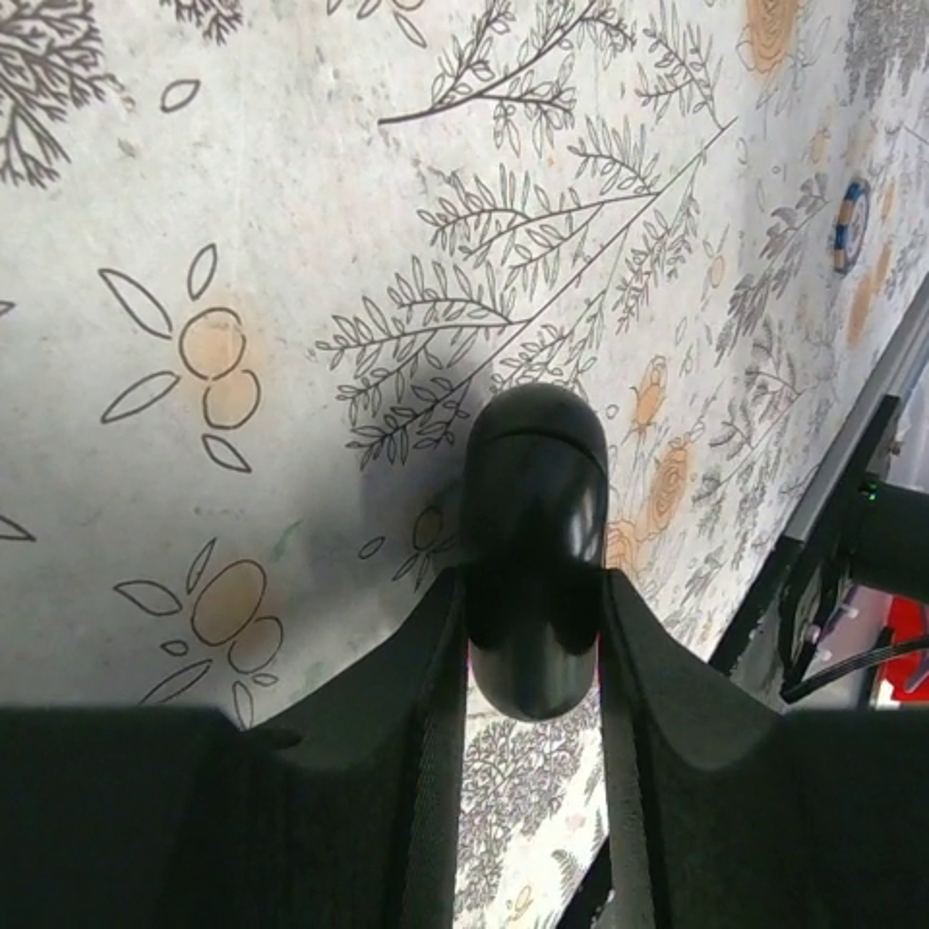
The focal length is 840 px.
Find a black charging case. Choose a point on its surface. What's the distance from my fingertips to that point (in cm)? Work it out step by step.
Where the fingertips would meet: pixel (539, 578), depth ≈ 14.9 cm
Black charging case: pixel (535, 552), depth ≈ 12.7 cm
Ahead = object depth - fingertip depth = 12.7 - 14.9 = -2.2 cm
Right of the fingertips ≈ 0.0 cm
Down from the fingertips ≈ -0.7 cm
Straight-line distance = √(ahead² + right² + down²) = √((-2.2)² + 0.0² + (-0.7)²) = 2.3 cm
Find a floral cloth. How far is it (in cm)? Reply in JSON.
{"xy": [18, 233], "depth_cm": 8.1}
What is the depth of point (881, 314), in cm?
46.8
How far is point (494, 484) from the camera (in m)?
0.127
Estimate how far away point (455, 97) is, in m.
0.129
